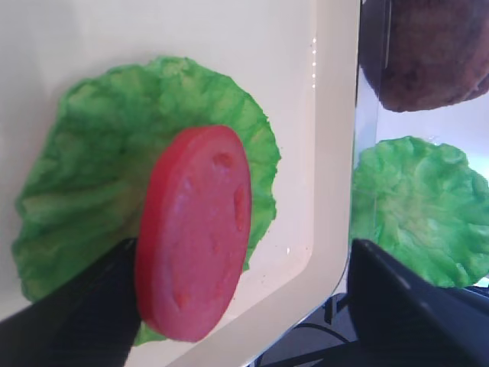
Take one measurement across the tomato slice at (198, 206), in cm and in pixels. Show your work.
Physical span ≈ 6.8 cm
Endpoints: (173, 338), (215, 126)
Span in pixels = √((215 - 173)² + (338 - 126)²) = 216 px
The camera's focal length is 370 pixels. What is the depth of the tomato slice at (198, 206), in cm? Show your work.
Distance from the camera = focal length · physical span / span in pixels = 370 · 6.8 / 216 = 11.6 cm
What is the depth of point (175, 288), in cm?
11.1
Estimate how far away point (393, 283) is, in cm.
9.0
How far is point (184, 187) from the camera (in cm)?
10.8
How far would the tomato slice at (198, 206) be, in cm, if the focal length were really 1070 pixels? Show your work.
Distance from the camera = focal length · physical span / span in pixels = 1070 · 6.8 / 216 = 33.7 cm
